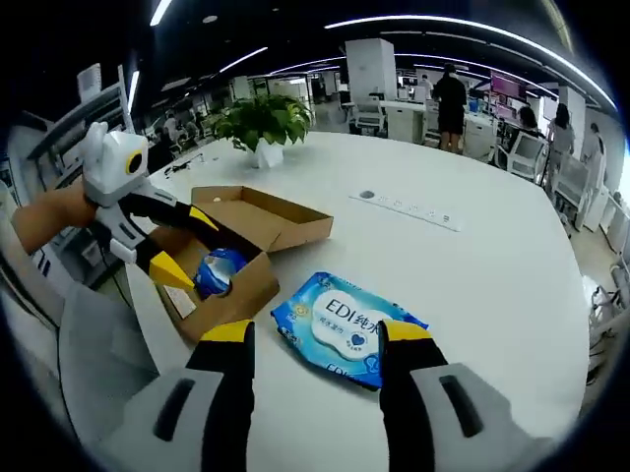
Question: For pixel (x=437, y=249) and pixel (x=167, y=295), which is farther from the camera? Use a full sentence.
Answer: Of the two, pixel (x=437, y=249) and pixel (x=167, y=295), the farther is pixel (x=437, y=249).

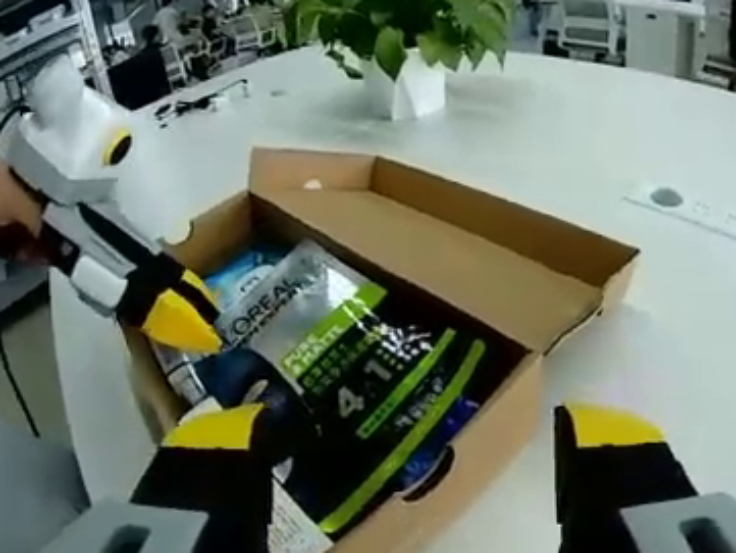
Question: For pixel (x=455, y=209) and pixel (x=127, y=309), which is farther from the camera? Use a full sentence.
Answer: Of the two, pixel (x=455, y=209) and pixel (x=127, y=309), the farther is pixel (x=455, y=209).

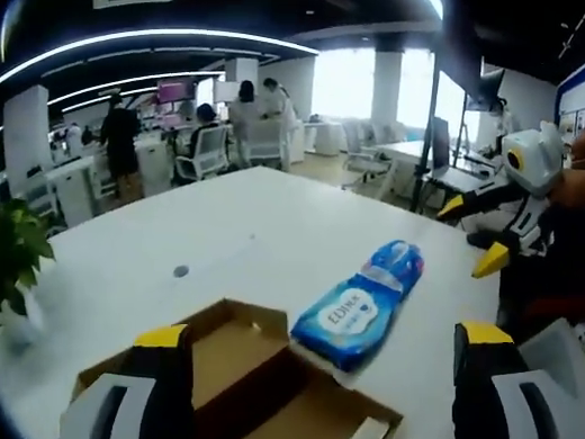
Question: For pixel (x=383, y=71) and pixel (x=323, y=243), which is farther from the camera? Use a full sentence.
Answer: Of the two, pixel (x=383, y=71) and pixel (x=323, y=243), the farther is pixel (x=383, y=71).

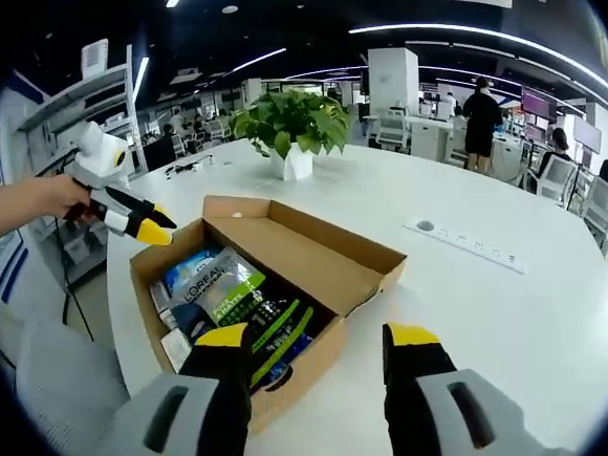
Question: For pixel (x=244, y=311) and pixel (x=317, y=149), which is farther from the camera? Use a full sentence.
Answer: Of the two, pixel (x=244, y=311) and pixel (x=317, y=149), the farther is pixel (x=317, y=149).

